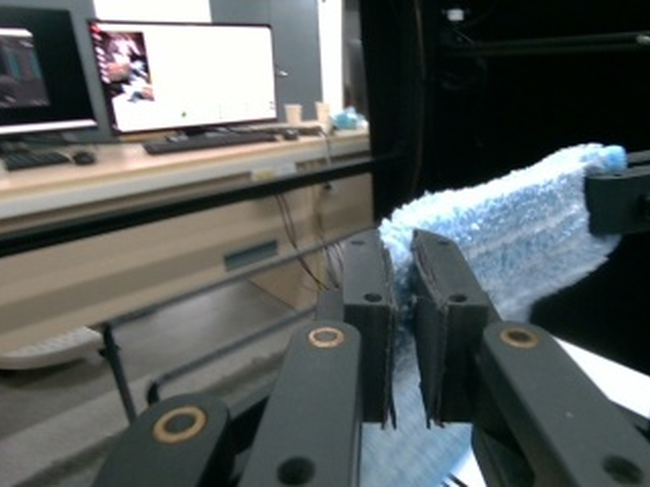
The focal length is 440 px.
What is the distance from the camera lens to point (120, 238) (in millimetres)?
1287

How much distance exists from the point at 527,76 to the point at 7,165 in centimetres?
148.9

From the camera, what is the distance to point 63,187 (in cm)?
113.3

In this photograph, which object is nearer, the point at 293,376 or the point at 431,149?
the point at 293,376

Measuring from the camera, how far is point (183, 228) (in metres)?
1.393

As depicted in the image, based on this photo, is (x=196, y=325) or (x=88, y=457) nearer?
(x=88, y=457)

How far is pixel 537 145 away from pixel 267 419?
4.646 feet

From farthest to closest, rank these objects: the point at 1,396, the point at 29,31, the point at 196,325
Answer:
the point at 196,325, the point at 1,396, the point at 29,31

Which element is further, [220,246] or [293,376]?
[220,246]

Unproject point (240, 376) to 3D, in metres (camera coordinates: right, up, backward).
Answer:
(-0.290, -0.463, -1.553)

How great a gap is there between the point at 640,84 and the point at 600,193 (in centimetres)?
114.9

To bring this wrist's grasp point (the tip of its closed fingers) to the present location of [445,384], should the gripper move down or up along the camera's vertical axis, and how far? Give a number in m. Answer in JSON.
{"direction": "down", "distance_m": 0.018}

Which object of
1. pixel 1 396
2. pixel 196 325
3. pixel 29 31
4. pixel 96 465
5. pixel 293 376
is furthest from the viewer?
pixel 196 325

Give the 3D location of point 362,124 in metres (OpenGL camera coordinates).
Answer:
(0.162, 0.501, -1.854)

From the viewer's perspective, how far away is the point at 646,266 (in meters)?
1.023

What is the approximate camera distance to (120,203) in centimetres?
122.0

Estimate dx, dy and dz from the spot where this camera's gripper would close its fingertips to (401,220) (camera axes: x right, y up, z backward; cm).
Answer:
(0.4, 1.4, -0.8)

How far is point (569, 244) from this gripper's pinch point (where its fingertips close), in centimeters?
8.5

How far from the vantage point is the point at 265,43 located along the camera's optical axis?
1713mm

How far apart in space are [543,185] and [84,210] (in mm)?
1235

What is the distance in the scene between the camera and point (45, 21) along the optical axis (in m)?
1.357

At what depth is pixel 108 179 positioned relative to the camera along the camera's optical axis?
1.194m

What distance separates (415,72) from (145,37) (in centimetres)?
88.9

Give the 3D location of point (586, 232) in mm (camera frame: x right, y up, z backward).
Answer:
(97, 4, -158)

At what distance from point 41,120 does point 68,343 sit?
75.5cm

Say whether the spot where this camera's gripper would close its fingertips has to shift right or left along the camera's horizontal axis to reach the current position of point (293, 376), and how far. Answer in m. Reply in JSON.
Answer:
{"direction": "left", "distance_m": 0.021}

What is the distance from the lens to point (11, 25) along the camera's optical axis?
1.313 metres
